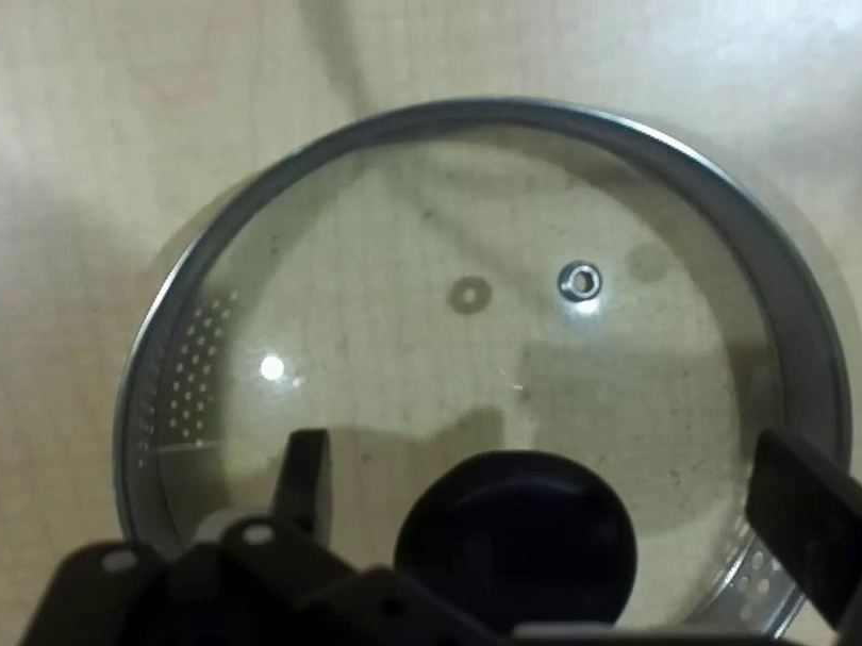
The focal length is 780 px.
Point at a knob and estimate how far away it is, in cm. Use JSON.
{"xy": [517, 532], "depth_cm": 16.7}
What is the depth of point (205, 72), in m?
0.217
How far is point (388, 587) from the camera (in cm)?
9.5
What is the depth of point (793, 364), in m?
0.240
